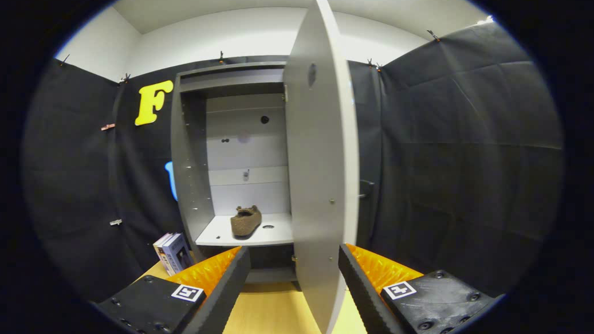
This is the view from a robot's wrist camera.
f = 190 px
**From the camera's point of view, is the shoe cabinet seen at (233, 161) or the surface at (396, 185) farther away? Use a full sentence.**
Comparing the shoe cabinet seen at (233, 161) and the surface at (396, 185), the more distant object is the surface at (396, 185).

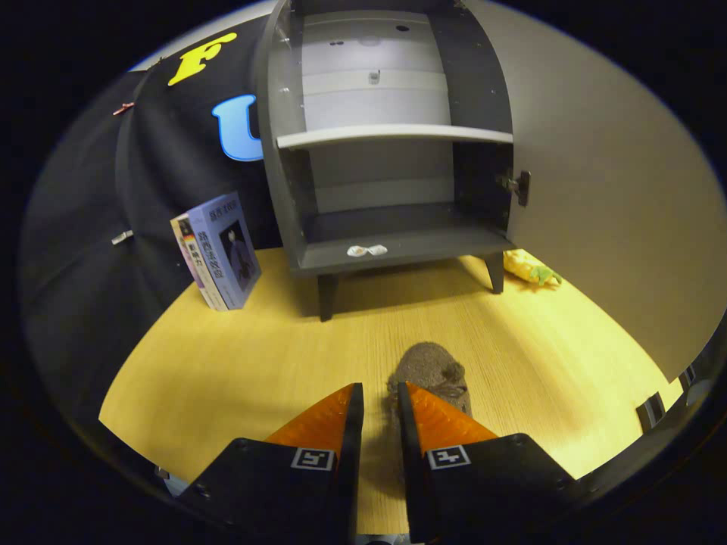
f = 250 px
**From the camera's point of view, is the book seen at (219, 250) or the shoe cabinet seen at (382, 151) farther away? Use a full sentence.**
Comparing the book seen at (219, 250) and the shoe cabinet seen at (382, 151), the more distant object is the shoe cabinet.

